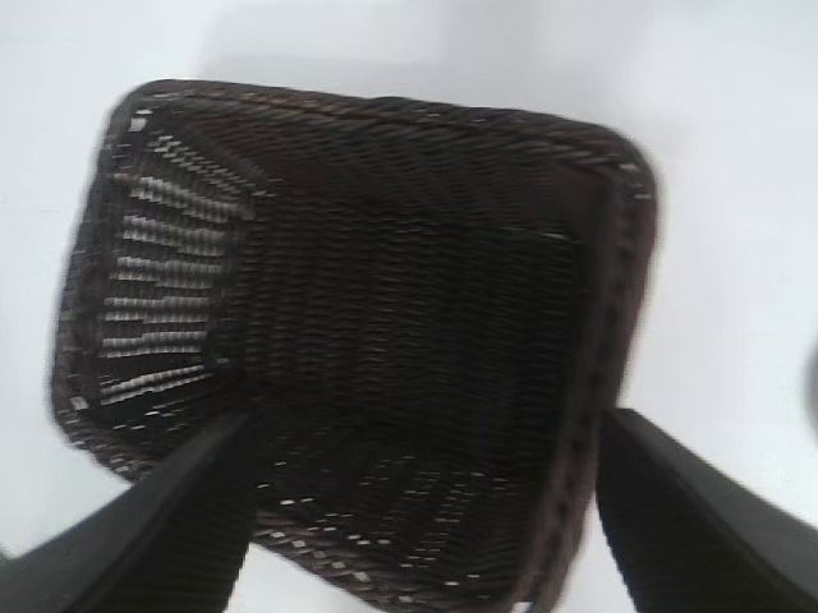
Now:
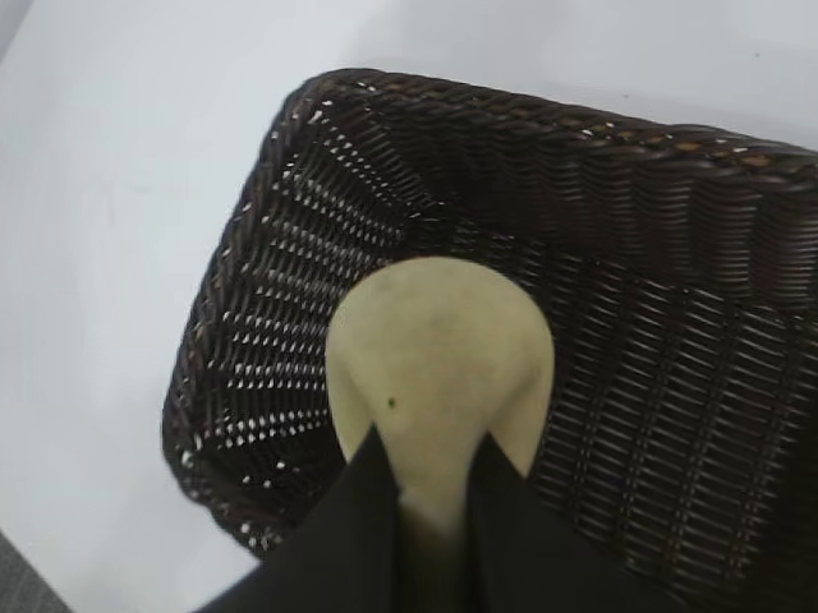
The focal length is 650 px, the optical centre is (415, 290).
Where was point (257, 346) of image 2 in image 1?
[122, 322]
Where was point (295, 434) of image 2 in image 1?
[172, 388]
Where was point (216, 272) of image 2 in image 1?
[73, 264]
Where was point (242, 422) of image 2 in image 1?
[119, 383]
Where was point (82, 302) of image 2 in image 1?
[5, 310]
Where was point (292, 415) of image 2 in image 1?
[167, 374]
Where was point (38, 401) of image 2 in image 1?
out of view
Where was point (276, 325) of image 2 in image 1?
[139, 302]
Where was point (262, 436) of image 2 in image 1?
[140, 392]
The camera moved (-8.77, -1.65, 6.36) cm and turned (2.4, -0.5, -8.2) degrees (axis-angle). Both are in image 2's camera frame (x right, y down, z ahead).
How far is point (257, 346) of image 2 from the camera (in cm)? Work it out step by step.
Match in image 1: (122, 322)
Lens distortion: small
With the camera's turn undone = (122, 322) rotated by (-2.4, 0.5, 8.2) degrees = (125, 307)
Shift in x = 125 - 257 = -132 px
Pixels from centre = 125 - 415 = -290 px
Depth = (focal length × move right - pixels from centre × move ahead) / shift = (650 × (-8.77) - (-290) × 6.36) / (-132) = (-5700.5 - (-1844.4)) / (-132) = -3856.1 / (-132) = 29.2 cm
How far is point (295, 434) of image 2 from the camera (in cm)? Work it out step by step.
Match in image 1: (172, 388)
Lens distortion: small
With the camera's turn undone = (172, 388) rotated by (-2.4, 0.5, 8.2) degrees = (164, 380)
Shift in x = 164 - 295 = -131 px
Pixels from centre = 164 - 415 = -251 px
Depth = (focal length × move right - pixels from centre × move ahead) / shift = (650 × (-8.77) - (-251) × 6.36) / (-131) = (-5700.5 - (-1596.36)) / (-131) = -4104.14 / (-131) = 31.3 cm
